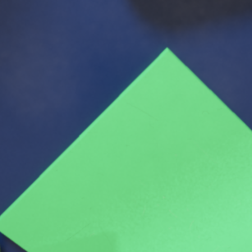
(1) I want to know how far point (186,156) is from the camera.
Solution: 7.3 inches
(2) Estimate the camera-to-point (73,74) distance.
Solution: 7.1 inches
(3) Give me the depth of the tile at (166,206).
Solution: 7.7 inches
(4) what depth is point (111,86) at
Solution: 7.1 inches
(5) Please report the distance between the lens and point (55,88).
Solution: 7.2 inches
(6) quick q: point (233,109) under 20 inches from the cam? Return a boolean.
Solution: true
